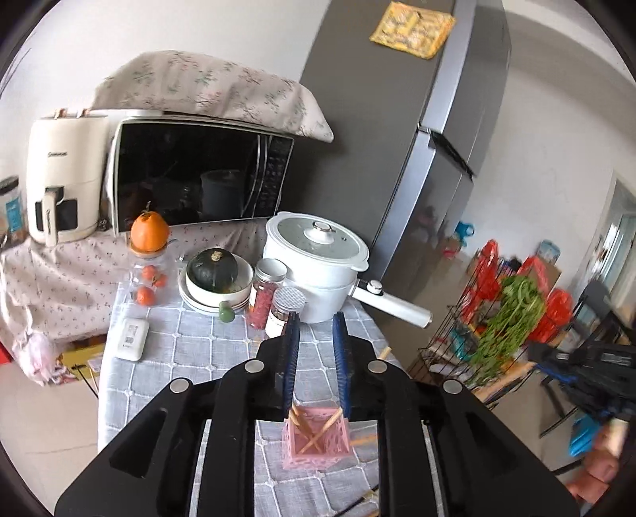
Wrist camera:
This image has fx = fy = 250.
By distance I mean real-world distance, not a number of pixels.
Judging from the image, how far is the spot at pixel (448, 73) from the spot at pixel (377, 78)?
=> 22.5 centimetres
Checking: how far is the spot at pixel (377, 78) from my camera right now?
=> 58.0 centimetres
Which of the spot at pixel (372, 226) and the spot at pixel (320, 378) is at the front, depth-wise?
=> the spot at pixel (320, 378)
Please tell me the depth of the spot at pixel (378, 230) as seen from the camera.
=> 69.2 centimetres
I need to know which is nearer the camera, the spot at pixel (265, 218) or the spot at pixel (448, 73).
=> the spot at pixel (448, 73)
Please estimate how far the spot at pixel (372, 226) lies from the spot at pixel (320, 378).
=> 45.1 centimetres
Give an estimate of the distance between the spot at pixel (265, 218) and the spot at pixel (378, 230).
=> 34.8 centimetres
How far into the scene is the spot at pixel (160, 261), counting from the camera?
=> 42.2 centimetres
